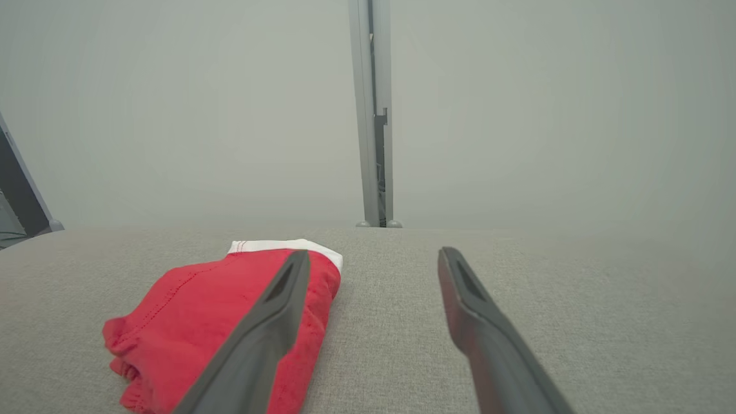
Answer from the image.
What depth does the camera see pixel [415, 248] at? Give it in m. I'd say 0.400 m.
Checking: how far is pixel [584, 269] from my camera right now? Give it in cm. Approximately 33.7 cm.
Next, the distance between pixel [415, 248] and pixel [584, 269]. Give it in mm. Straight line: 186 mm.
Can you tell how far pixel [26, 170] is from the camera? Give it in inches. Roughly 34.5 in from the viewpoint.
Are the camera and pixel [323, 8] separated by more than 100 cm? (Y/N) N
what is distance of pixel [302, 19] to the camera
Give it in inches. The camera is 25.1 in from pixel [302, 19].
